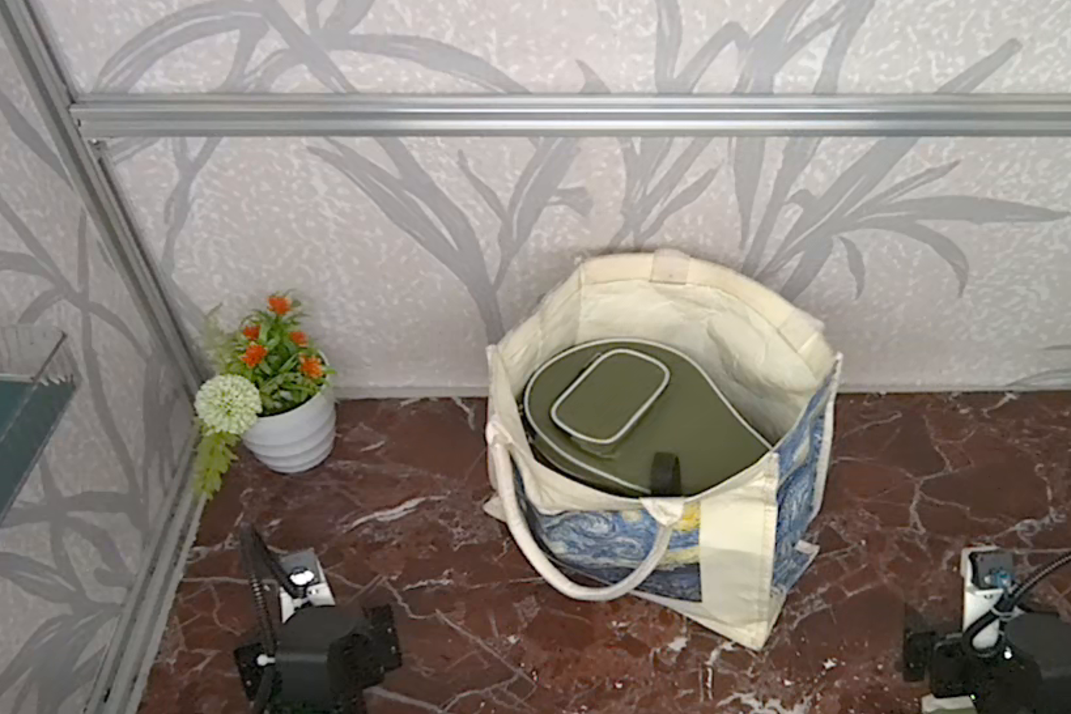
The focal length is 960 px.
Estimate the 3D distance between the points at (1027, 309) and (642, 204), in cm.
50.0
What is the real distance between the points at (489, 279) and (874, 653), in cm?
60.8
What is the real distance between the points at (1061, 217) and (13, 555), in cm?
114.7
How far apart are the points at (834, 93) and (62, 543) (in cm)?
91.0
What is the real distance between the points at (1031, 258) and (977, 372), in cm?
18.3
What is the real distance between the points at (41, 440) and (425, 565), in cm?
42.0
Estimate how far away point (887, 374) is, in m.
1.27
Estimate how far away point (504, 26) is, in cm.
91.6
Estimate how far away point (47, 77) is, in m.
0.91
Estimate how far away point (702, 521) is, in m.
0.90
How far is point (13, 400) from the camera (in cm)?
72.3
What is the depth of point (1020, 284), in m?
1.16
